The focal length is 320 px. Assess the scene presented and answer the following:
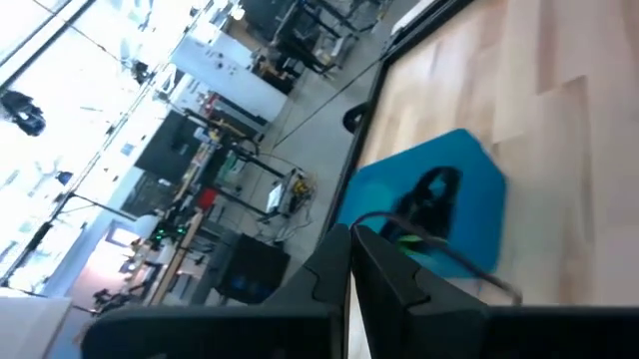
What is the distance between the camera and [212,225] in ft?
10.277

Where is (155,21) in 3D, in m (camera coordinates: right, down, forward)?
(-2.334, -2.251, 4.470)

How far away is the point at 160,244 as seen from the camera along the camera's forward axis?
3.116 metres

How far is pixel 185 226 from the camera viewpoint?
303.6 cm

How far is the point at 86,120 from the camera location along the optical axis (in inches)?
159.27

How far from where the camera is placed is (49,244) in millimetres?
3652

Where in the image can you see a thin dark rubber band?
[461, 260]

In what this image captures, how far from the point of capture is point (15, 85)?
339.9 cm

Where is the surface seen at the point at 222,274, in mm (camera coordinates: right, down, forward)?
(-797, 735, 2565)

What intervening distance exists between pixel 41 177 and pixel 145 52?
2.061m

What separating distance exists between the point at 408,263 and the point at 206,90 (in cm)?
555.3

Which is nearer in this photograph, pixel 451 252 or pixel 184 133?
pixel 451 252

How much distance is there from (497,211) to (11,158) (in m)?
4.747

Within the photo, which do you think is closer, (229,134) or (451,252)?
(451,252)

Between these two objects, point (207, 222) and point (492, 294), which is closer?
point (492, 294)

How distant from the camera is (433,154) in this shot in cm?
33.3

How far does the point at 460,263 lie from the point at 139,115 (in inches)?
197.76

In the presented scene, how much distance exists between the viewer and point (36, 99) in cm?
357.9
